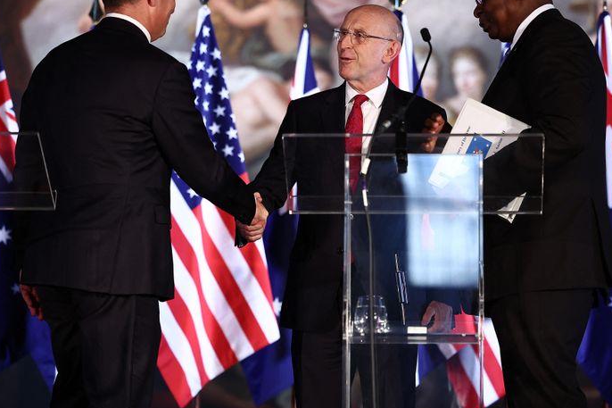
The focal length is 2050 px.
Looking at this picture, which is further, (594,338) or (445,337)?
(594,338)

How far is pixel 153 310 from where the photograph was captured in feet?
20.3

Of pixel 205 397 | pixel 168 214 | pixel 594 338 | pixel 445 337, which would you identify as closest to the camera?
pixel 445 337

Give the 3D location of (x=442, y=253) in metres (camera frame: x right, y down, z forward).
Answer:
(0.35, 0.13, 5.24)

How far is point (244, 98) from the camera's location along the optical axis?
1135cm

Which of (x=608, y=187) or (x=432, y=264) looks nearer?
(x=432, y=264)

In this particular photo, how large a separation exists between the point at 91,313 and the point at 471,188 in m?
1.35

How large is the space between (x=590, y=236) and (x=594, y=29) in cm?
524

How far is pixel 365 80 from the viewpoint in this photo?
760 centimetres

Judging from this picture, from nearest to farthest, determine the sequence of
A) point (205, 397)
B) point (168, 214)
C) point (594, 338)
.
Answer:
point (168, 214), point (594, 338), point (205, 397)

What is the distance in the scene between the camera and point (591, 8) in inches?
441

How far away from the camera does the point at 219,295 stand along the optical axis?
941 centimetres

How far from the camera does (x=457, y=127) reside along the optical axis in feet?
18.4

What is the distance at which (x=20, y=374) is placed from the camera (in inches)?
432

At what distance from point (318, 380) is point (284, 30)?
15.4 feet

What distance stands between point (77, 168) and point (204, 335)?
3392 mm

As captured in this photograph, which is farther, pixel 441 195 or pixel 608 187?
pixel 608 187

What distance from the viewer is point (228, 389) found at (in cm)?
1105

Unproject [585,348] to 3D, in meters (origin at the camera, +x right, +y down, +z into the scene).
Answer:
(1.29, 0.67, 9.42)

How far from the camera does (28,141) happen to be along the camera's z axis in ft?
20.3

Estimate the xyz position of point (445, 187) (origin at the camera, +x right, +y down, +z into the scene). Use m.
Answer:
(0.36, -0.04, 5.26)

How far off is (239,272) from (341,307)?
2.39 metres

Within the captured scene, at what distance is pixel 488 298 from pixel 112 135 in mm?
1222
